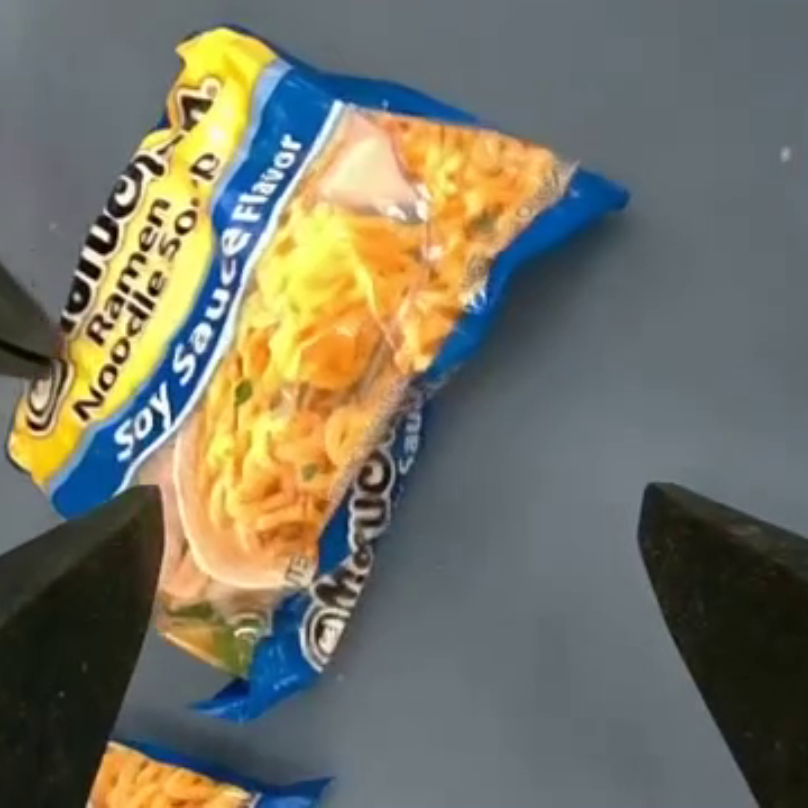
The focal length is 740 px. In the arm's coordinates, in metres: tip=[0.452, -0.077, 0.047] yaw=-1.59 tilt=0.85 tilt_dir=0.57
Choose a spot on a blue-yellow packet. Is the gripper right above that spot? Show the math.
Blue-yellow packet: pixel (322, 223)
Spot straight below the gripper: (526, 553)
Gap right in the image ≈ -0.022 m
Gap up in the image ≈ 0.061 m
Image right, in the arm's axes = (cos(yaw), sin(yaw)) = (cos(-1.59), sin(-1.59)) = (-0.019, -1.000)
Image up, in the arm's axes = (-sin(yaw), cos(yaw)) = (1.000, -0.019)
Move = gap right × image right + gap up × image up = -0.022 × (-0.019, -1.000) + 0.061 × (1.000, -0.019) = (0.061, 0.021) m
Target = tip + move = (0.452, -0.077) + (0.061, 0.021) = (0.513, -0.056) m
Length of the move = √(0.061² + 0.021²) = 0.065 m
Lined up (within 0.02 m)? 0.065 ≥ 0.02, so no
